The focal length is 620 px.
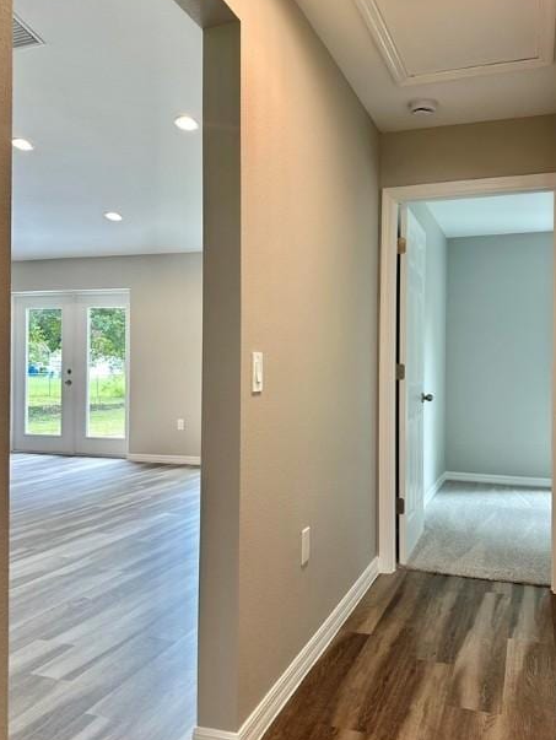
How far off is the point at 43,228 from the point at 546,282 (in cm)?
498

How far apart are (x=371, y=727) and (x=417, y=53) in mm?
2483

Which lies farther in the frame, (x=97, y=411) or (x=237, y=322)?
(x=97, y=411)

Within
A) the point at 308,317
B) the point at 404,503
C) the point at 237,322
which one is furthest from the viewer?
the point at 404,503

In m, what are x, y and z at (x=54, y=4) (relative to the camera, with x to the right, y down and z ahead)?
(-0.81, -1.33, 2.26)

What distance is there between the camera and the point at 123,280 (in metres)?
7.42

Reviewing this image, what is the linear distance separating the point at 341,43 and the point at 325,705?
2449 mm

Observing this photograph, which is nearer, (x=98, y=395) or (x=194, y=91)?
(x=194, y=91)

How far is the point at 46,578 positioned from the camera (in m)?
3.32

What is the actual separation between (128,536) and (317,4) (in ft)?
10.9

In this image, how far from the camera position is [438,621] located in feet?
9.01

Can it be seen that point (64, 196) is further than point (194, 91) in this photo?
Yes

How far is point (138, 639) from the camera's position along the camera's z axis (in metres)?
2.59

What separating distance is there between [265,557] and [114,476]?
4.77 metres

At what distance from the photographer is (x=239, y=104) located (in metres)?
1.74

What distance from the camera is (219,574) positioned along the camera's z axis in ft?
5.77

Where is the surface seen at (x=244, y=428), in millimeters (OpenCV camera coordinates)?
(-94, 168, 1775)

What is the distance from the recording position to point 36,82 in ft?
9.74

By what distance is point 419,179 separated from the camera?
3320 millimetres

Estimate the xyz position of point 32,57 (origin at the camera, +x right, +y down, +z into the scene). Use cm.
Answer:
(-106, -136, 269)

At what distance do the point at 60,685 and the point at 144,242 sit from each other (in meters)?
5.13

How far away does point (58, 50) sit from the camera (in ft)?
8.62

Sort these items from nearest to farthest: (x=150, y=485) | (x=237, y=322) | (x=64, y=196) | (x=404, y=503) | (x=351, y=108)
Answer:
(x=237, y=322) → (x=351, y=108) → (x=404, y=503) → (x=64, y=196) → (x=150, y=485)
